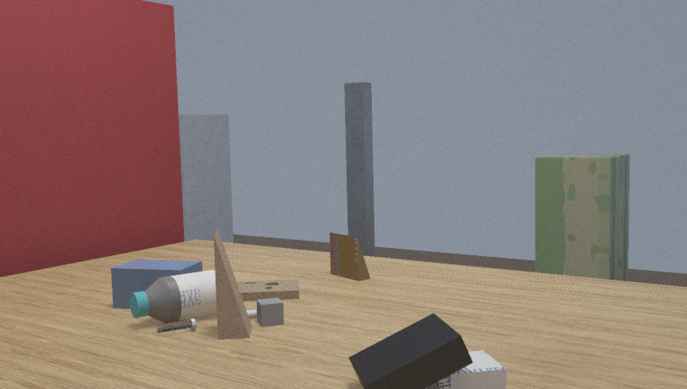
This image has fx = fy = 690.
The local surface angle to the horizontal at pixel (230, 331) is 90°.
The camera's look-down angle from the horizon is 5°.
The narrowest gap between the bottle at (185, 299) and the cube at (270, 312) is 41 mm.
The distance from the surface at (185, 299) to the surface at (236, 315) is 91 mm.
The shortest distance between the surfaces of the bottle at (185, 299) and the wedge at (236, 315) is 41 mm.
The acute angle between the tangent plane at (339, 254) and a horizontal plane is 90°.
